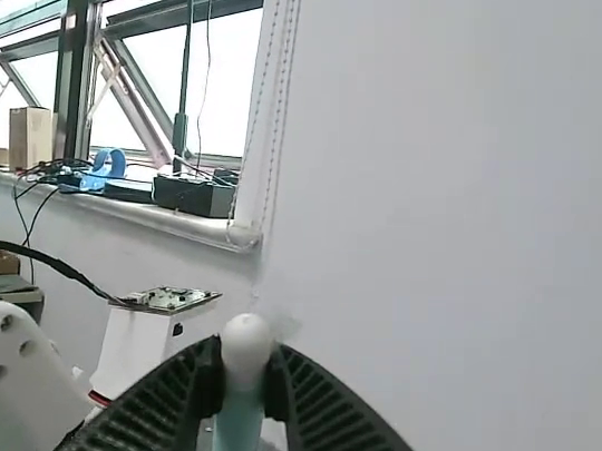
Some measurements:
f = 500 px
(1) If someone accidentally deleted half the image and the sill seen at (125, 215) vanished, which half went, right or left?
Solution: left
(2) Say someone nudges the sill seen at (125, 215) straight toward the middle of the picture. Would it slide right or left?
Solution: right
